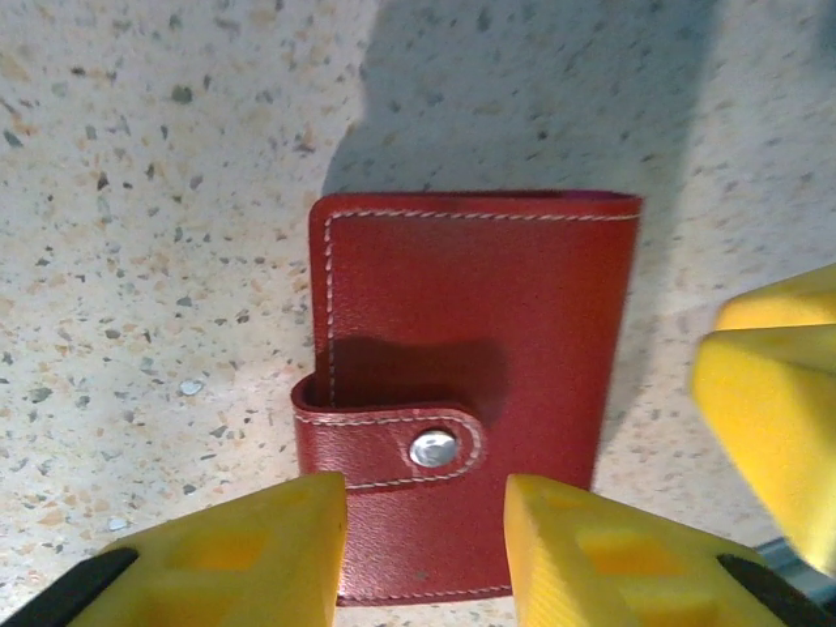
**Question:** Looking at the red stitched-leather card holder, how wide is it? No need to be exact. Write numbers in words.
**Answer:** seventy-four millimetres

**Question:** What distance separates the red stitched-leather card holder from the camera? No need to be exact. Write numbers in words.
**Answer:** one hundred nine millimetres

